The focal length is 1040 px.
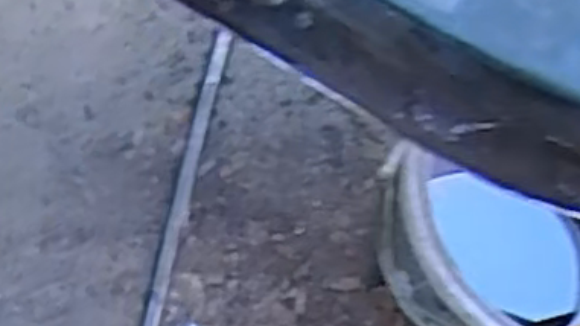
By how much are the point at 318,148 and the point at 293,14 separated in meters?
0.400

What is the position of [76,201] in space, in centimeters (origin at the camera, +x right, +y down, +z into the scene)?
(-21.1, 3.8, 102.3)

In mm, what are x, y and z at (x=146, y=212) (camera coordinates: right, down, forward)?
(-142, 49, 1023)

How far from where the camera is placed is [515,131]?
632 millimetres

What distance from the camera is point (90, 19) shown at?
106.4 centimetres

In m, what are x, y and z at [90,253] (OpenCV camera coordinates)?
(-0.195, 0.089, 1.011)

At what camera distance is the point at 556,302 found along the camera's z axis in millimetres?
1307

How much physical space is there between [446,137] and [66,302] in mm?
494

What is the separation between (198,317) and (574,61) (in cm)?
60.1

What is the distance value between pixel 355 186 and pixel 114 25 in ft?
0.968

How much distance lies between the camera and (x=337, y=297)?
1.014 metres

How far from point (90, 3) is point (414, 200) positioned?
0.454 metres

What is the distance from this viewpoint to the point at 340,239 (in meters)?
1.033

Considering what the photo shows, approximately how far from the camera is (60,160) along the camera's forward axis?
40.57 inches

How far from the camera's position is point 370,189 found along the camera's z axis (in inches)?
41.75

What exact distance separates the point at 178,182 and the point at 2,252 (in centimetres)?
18.5

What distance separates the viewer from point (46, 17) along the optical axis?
107.3cm

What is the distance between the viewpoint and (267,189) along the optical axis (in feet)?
3.423
